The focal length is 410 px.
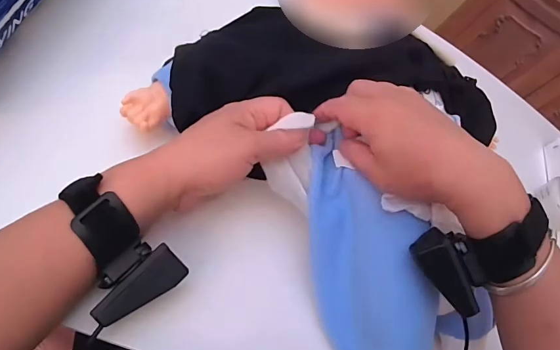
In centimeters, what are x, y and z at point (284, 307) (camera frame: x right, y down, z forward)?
(0.4, 10.6, 31.3)

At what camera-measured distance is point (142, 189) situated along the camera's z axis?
0.239 metres

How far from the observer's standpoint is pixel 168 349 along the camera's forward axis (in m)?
0.272

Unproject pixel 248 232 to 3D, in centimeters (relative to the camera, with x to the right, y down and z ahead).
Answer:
(-2.5, 4.6, 32.0)

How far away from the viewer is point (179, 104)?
30.4cm

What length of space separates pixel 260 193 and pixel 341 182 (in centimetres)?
6.7

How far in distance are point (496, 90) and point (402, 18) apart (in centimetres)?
42.5

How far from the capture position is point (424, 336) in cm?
29.2

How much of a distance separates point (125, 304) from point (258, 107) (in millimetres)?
166

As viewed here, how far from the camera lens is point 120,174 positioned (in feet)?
0.788

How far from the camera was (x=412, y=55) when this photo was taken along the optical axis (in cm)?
34.6

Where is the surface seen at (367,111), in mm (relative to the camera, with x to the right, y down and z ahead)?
(62, -45, 280)

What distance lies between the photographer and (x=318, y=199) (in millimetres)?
314

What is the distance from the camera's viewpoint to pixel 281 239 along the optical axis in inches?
12.82

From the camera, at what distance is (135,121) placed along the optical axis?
30.0cm
